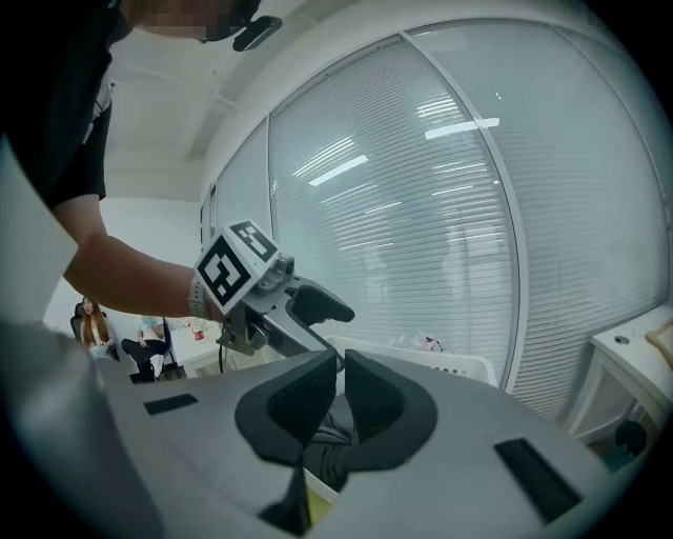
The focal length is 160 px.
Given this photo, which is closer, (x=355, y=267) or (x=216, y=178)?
(x=355, y=267)

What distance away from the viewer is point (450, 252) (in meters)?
0.46

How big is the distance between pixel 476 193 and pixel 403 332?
1.843 ft

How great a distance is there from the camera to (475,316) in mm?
430

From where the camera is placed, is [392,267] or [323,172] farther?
[323,172]

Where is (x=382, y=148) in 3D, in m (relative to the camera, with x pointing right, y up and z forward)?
(0.177, 0.487, 0.538)

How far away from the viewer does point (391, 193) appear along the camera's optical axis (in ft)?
1.80

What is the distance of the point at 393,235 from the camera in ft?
1.85

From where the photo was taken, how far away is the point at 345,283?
2.288ft

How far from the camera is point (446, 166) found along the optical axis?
1.405 ft

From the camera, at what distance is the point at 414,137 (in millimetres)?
464

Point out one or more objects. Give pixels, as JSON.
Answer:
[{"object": "clothes", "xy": [330, 441]}]

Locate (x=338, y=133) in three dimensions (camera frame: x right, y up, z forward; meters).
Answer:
(-0.001, 0.664, 0.633)

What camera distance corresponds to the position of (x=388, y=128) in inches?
20.06

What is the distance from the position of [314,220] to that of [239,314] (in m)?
0.67

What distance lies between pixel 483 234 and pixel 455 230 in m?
0.09

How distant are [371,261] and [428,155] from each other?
0.46 meters

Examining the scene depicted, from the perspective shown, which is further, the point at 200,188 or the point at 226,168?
the point at 200,188
